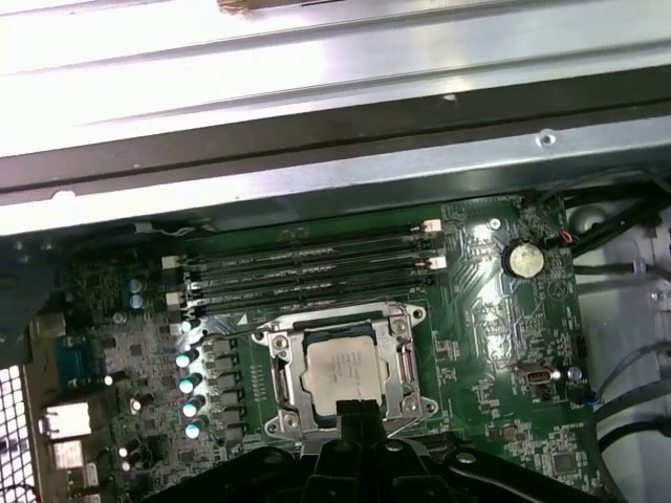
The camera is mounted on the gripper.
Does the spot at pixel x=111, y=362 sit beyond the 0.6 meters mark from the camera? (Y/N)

N

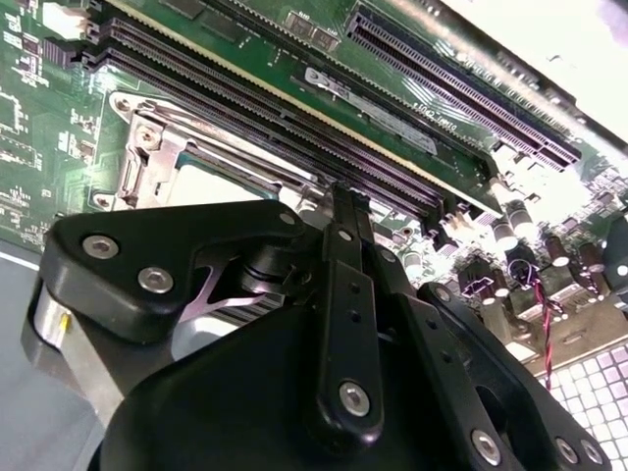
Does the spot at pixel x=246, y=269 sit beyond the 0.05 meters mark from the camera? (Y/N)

Y

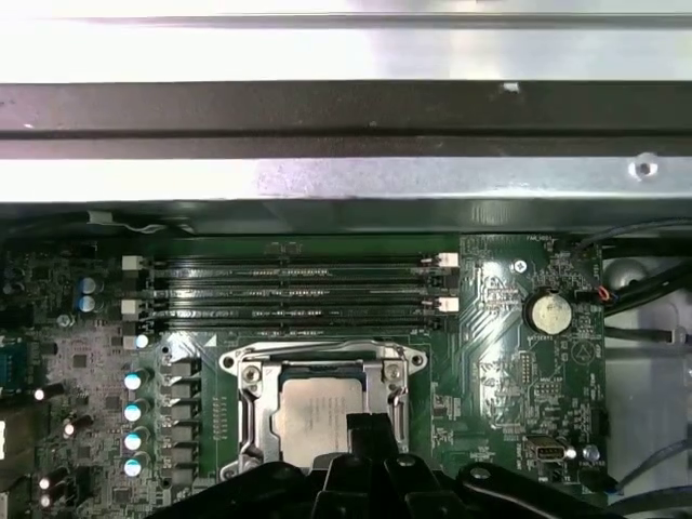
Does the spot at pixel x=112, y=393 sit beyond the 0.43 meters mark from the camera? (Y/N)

N

